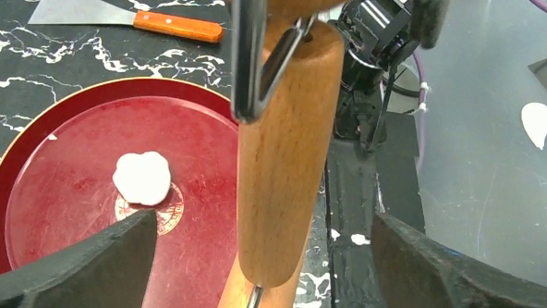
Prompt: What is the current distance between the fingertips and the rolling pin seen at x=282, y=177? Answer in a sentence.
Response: The gap between the jaw tips and the rolling pin seen at x=282, y=177 is about 0.055 m.

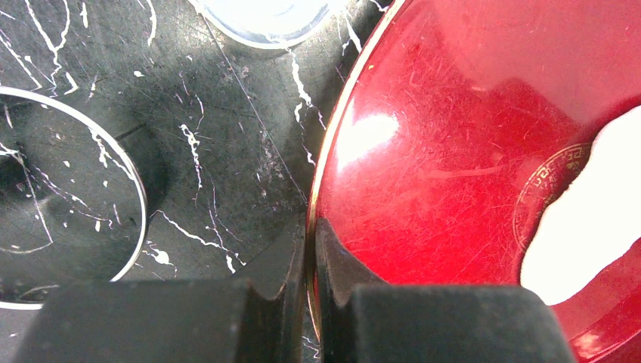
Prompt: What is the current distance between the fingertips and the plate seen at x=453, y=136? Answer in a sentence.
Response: The gap between the jaw tips and the plate seen at x=453, y=136 is about 0.077 m.

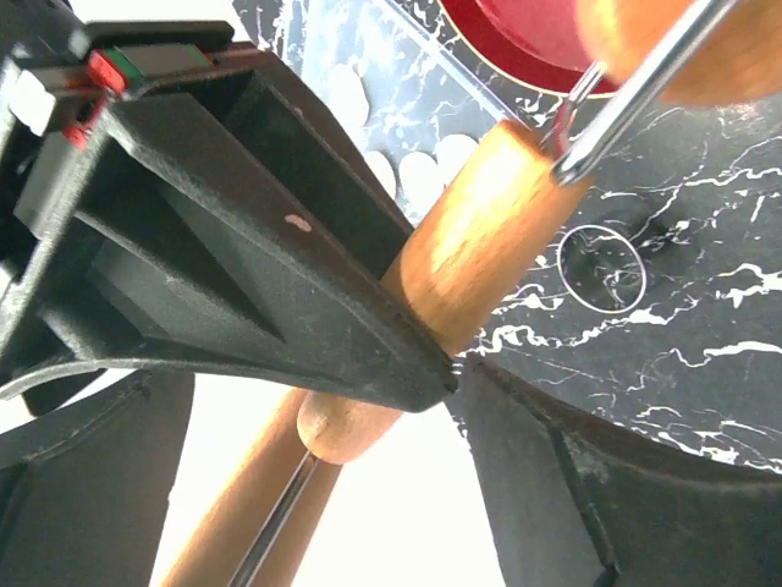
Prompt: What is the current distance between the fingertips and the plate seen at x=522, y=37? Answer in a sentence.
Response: The gap between the jaw tips and the plate seen at x=522, y=37 is about 0.351 m.

